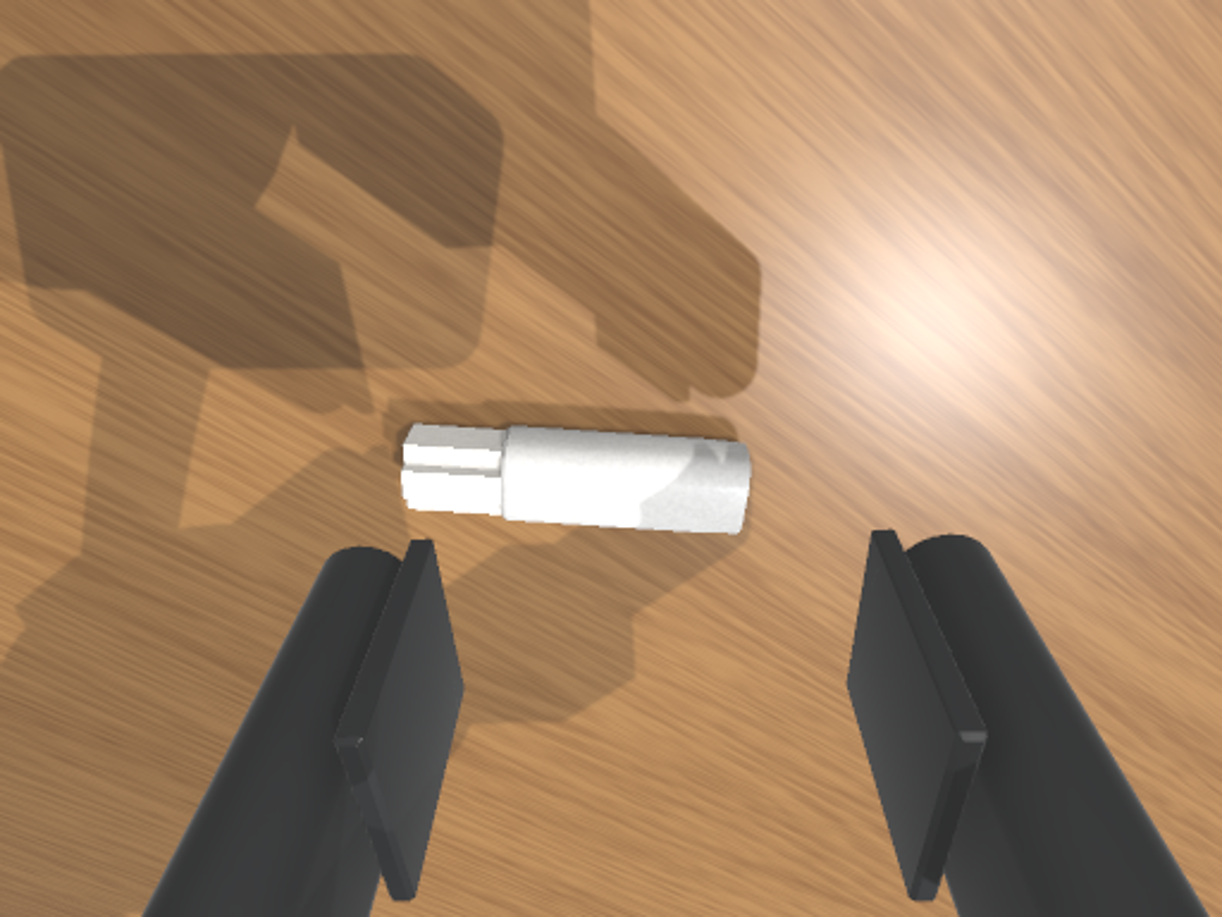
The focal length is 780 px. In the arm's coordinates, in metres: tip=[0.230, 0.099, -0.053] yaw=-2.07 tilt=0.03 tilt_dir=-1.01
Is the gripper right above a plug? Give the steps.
Plug: pixel (578, 476)
Going straight down, the gripper lands at: (644, 463)
Error right in the picture ≈ -0.009 m
Error up in the picture ≈ -0.002 m
Picture right, in the arm's axes = (cos(yaw), sin(yaw)) = (cos(-2.07), sin(-2.07)) = (-0.479, -0.878)
Picture up, in the arm's axes = (-sin(yaw), cos(yaw)) = (0.878, -0.479)
Move = error right * picture right + error up * picture up = -0.009 * (-0.479, -0.878) + (-0.002) * (0.878, -0.479) = (0.003, 0.009) m
New position = tip + move = (0.230, 0.099) + (0.003, 0.009) = (0.233, 0.108) m
Distance to move = sqrt(0.003^2 + 0.009^2) = 0.009 m
Lined up (within 0.02 m)? 0.009 < 0.02, so yes
